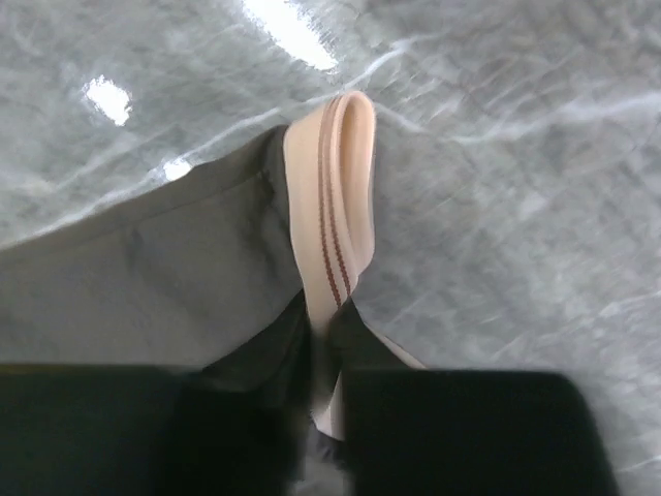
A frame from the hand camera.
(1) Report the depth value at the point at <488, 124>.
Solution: The depth is 0.136 m.
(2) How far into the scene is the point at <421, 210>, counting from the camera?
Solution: 0.144 m from the camera.
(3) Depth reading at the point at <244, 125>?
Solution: 0.136 m from the camera.
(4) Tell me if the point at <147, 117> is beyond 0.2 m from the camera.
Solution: No.
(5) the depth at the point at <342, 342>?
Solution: About 0.092 m.
